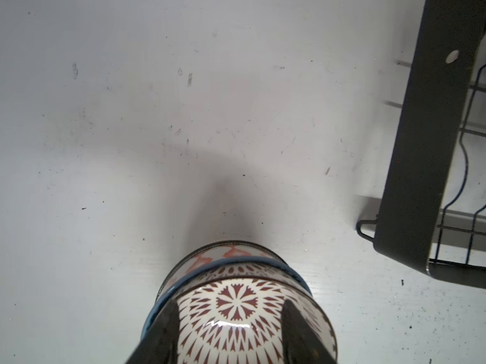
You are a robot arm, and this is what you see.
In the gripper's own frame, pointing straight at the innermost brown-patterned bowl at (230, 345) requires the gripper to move down.
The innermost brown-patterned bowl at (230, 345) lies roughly 10.5 centimetres from the fingertips.
